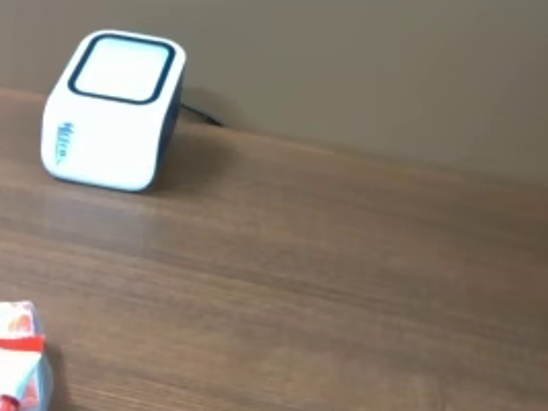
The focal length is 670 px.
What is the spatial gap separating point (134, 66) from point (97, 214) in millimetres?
131

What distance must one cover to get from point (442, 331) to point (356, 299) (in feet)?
0.185

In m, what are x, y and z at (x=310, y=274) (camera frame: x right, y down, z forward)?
(0.024, 0.045, 0.451)

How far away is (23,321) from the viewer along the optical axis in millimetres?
332

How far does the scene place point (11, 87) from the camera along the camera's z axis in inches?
25.46

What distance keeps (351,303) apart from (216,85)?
0.917 feet

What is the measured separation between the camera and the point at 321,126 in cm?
63.0

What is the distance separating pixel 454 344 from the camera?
0.411m

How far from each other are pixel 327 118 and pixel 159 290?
279 millimetres

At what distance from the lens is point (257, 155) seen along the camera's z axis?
59.7 cm

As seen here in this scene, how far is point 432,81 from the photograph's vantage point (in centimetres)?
59.3

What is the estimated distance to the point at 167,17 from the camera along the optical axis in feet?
1.950

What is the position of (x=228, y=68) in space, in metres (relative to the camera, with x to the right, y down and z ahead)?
(-0.042, -0.127, 0.612)

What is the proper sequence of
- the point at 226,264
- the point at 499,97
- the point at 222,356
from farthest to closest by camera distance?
the point at 499,97
the point at 226,264
the point at 222,356

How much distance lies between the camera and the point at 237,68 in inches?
24.07

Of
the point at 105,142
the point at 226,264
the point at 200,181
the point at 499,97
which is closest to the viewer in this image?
the point at 226,264

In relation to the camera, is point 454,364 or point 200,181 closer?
point 454,364

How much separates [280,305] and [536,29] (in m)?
0.335

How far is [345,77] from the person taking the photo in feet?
1.973

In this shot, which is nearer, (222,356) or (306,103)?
(222,356)

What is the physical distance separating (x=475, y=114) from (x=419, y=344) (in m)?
0.275

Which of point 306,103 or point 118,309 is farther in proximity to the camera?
point 306,103

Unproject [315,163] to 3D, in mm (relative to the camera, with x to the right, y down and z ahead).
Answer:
(37, -39, 602)
